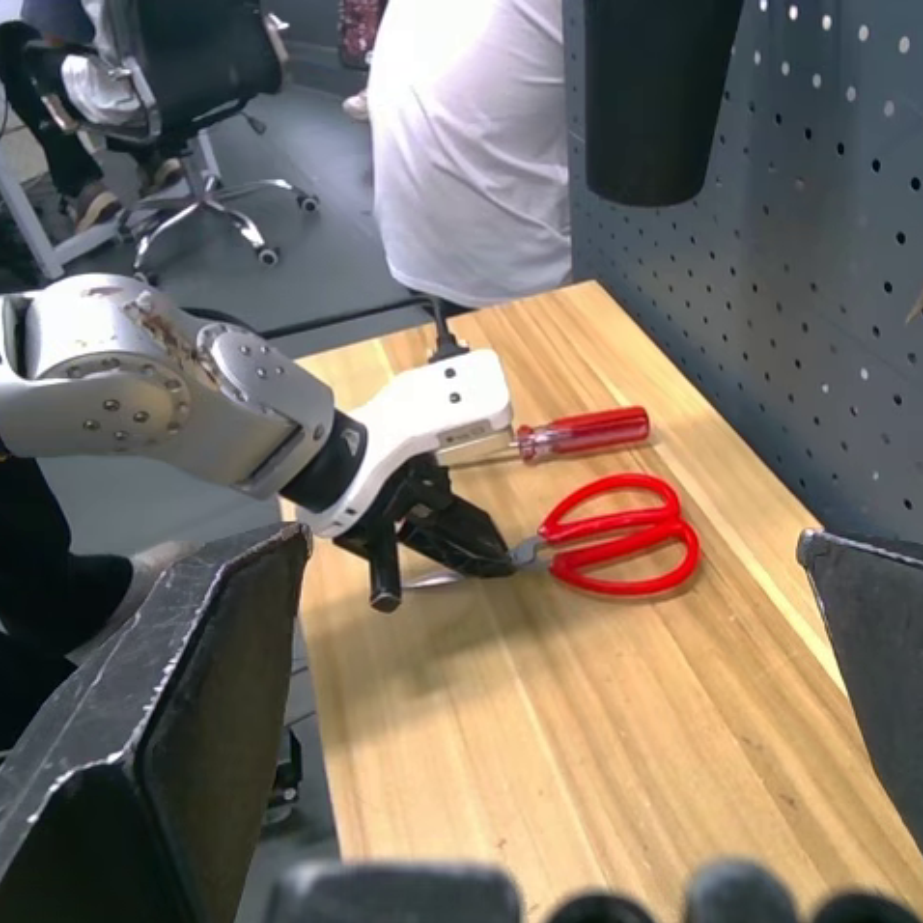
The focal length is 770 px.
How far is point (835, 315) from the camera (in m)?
0.382
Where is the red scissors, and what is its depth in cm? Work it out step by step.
Position in the image: (643, 530)
Edges: (537, 534), (696, 534)
Span in the image = 696 - 537 = 159 px
Real span ≈ 8.6 cm
Depth = focal length * real span / span in the image = 770 * 8.6 / 159 = 41.6 cm
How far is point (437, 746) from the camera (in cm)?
33.9
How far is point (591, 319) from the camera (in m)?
0.612
